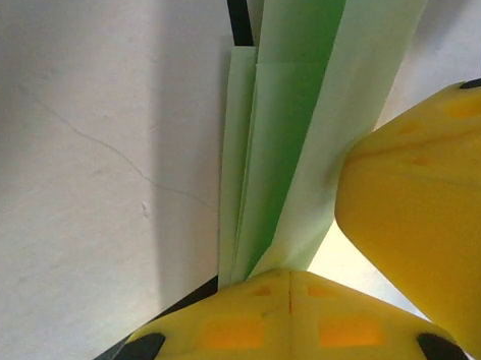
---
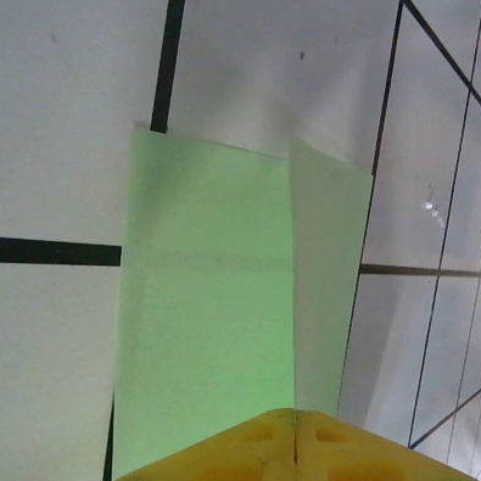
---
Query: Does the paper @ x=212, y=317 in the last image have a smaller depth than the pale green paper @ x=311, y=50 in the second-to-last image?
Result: No.
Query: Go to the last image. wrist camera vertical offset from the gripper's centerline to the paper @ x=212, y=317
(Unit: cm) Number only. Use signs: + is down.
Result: -0.8
